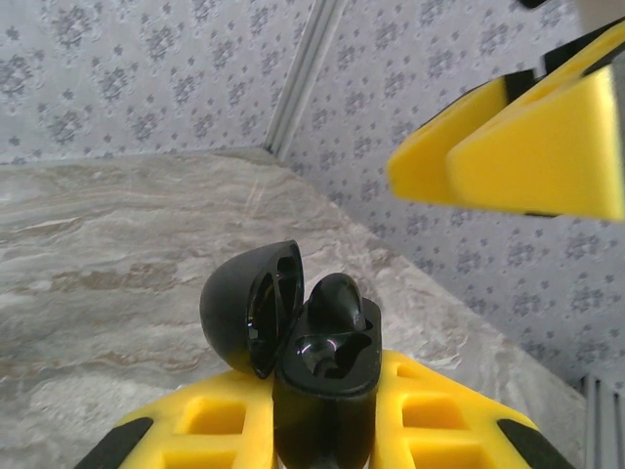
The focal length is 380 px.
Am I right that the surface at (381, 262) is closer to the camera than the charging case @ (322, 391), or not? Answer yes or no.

no

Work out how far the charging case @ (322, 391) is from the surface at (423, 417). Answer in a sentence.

That's roughly 2.0cm.

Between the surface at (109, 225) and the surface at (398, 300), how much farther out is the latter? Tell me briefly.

11.7cm farther.

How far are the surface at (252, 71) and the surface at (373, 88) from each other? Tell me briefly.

approx 22.8cm

